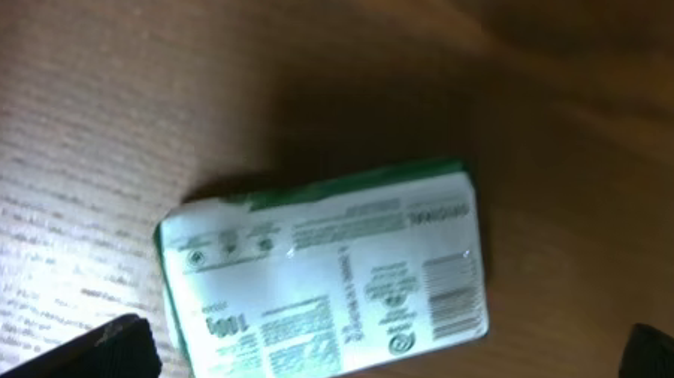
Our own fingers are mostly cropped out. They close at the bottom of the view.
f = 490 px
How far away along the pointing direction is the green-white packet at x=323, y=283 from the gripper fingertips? 0.039 m.
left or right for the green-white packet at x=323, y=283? Left.
